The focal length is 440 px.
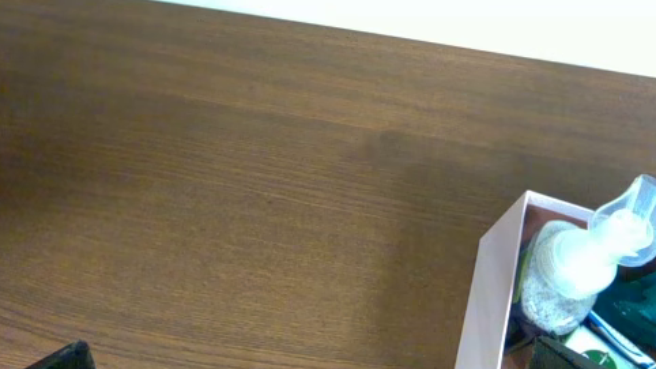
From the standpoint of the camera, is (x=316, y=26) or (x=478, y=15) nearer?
(x=478, y=15)

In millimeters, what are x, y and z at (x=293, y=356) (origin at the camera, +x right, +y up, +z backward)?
(-29, -141, -354)

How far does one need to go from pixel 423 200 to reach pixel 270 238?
0.156 m

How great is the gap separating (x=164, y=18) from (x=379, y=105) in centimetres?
29.2

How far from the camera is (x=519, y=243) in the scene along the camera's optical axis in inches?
12.70

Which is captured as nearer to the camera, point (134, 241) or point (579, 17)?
point (134, 241)

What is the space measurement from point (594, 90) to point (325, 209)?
14.34 inches

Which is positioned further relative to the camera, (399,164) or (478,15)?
(478,15)

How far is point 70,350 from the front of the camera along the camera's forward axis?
85mm

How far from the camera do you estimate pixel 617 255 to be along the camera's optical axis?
249mm

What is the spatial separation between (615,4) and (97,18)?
1.953 ft

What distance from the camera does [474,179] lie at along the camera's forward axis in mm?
460

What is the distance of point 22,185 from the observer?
42.0cm

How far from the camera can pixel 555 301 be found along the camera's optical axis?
0.283 m

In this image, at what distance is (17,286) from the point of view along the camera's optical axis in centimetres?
36.7

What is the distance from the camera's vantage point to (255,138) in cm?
46.8

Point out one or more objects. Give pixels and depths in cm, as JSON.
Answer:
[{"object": "box wall", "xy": [485, 330], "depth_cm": 32.4}, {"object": "spray bottle", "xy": [579, 253], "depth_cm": 27.2}]

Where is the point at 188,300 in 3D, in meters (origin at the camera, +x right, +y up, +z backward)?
(-0.120, -0.100, -0.372)
